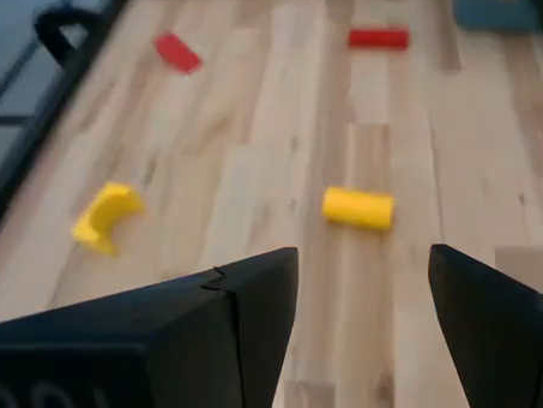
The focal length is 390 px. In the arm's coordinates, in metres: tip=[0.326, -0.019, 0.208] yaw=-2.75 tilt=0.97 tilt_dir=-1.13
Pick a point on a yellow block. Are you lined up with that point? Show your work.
Yellow block: pixel (119, 202)
Going straight down, the gripper lands at: (363, 392)
Gap right in the picture ≈ -0.230 m
Gap up in the picture ≈ 0.168 m
Picture right, in the arm's axes = (cos(yaw), sin(yaw)) = (cos(-2.75), sin(-2.75)) = (-0.924, -0.382)
Picture up, in the arm's axes = (-sin(yaw), cos(yaw)) = (0.382, -0.924)
Move = gap right * picture right + gap up * picture up = -0.230 * (-0.924, -0.382) + 0.168 * (0.382, -0.924) = (0.277, -0.067) m
Goal = tip + move = (0.326, -0.019) + (0.277, -0.067) = (0.603, -0.086) m
Length of the move = sqrt(0.277^2 + (-0.067)^2) = 0.285 m
Lined up (within 0.02 m)? 0.285 >= 0.02, so no
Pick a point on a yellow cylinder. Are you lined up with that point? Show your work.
Yellow cylinder: pixel (353, 208)
Going straight down, the gripper lands at: (363, 392)
Gap right in the picture ≈ -0.002 m
Gap up in the picture ≈ 0.145 m
Picture right, in the arm's axes = (cos(yaw), sin(yaw)) = (cos(-2.75), sin(-2.75)) = (-0.924, -0.382)
Picture up, in the arm's axes = (-sin(yaw), cos(yaw)) = (0.382, -0.924)
Move = gap right * picture right + gap up * picture up = -0.002 * (-0.924, -0.382) + 0.145 * (0.382, -0.924) = (0.057, -0.133) m
Goal = tip + move = (0.326, -0.019) + (0.057, -0.133) = (0.383, -0.152) m
Length of the move = sqrt(0.057^2 + (-0.133)^2) = 0.145 m
Lined up (within 0.02 m)? 0.145 >= 0.02, so no
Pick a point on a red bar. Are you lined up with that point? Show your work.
Red bar: pixel (366, 37)
Going straight down, the gripper lands at: (363, 392)
Gap right in the picture ≈ 0.026 m
Gap up in the picture ≈ 0.406 m
Picture right, in the arm's axes = (cos(yaw), sin(yaw)) = (cos(-2.75), sin(-2.75)) = (-0.924, -0.382)
Picture up, in the arm's axes = (-sin(yaw), cos(yaw)) = (0.382, -0.924)
Move = gap right * picture right + gap up * picture up = 0.026 * (-0.924, -0.382) + 0.406 * (0.382, -0.924) = (0.131, -0.385) m
Goal = tip + move = (0.326, -0.019) + (0.131, -0.385) = (0.457, -0.404) m
Length of the move = sqrt(0.131^2 + (-0.385)^2) = 0.407 m
Lined up (within 0.02 m)? 0.407 >= 0.02, so no
